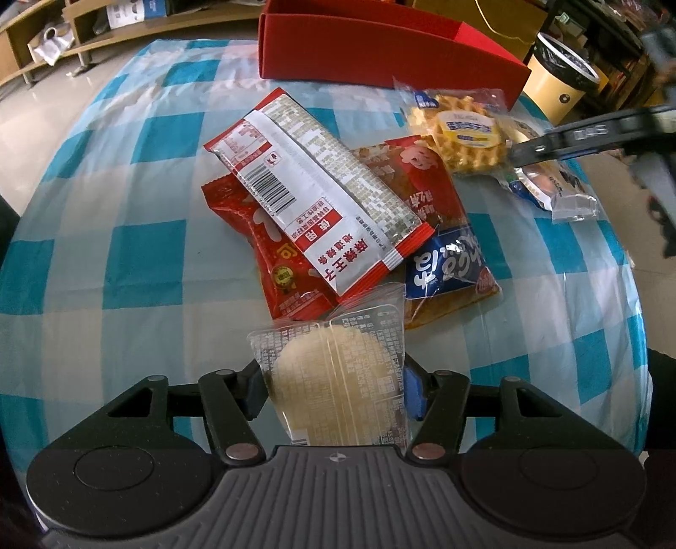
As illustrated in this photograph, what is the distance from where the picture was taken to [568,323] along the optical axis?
204 mm

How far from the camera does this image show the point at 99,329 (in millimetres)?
148

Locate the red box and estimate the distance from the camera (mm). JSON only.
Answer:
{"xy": [380, 47], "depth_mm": 226}

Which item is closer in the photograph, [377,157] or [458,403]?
[458,403]

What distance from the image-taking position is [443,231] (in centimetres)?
16.7

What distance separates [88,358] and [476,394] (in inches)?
7.86

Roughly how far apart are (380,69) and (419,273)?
8.52 inches

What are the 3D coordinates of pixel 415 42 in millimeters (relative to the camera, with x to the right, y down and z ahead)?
(72, -225, 221)

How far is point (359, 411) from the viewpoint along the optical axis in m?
0.112

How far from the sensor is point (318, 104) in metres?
0.243

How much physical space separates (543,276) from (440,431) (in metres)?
0.209

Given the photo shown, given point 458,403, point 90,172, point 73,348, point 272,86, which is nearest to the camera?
point 458,403

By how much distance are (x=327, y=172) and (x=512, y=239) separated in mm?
159

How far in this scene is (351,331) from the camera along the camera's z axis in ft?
0.399

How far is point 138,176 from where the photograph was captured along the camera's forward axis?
18.6 centimetres

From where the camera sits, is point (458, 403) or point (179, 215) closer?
point (458, 403)

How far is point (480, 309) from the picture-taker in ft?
0.634

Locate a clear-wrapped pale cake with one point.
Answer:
(334, 380)

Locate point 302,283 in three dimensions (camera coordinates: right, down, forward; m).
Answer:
(-0.018, -0.002, 0.159)
